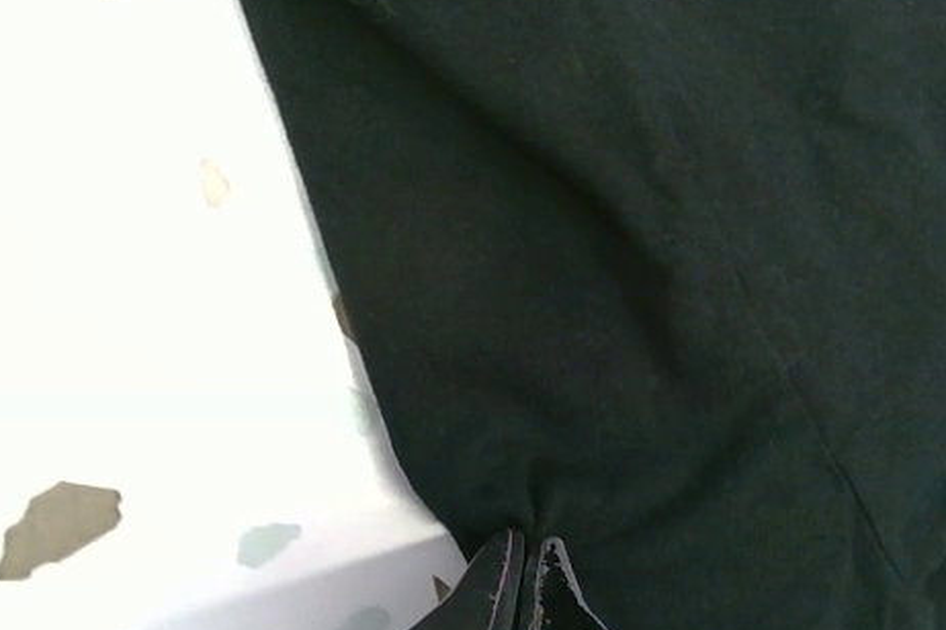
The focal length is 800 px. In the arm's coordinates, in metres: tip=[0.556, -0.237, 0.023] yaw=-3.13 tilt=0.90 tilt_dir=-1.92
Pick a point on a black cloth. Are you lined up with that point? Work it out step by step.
Black cloth: pixel (768, 252)
Going straight down, the gripper lands at: (516, 545)
Offset right in the picture ≈ 0.059 m
Offset up in the picture ≈ 0.061 m
Picture right, in the arm's axes = (cos(yaw), sin(yaw)) = (cos(-3.13), sin(-3.13)) = (-1.000, -0.012)
Picture up, in the arm's axes = (-sin(yaw), cos(yaw)) = (0.012, -1.000)
Move = offset right × picture right + offset up × picture up = 0.059 × (-1.000, -0.012) + 0.061 × (0.012, -1.000) = (-0.058, -0.062) m
Target = tip + move = (0.556, -0.237) + (-0.058, -0.062) = (0.498, -0.299) m
Length of the move = √((-0.058)² + (-0.062)²) = 0.085 m
Lined up (within 0.02 m)? 0.085 ≥ 0.02, so no
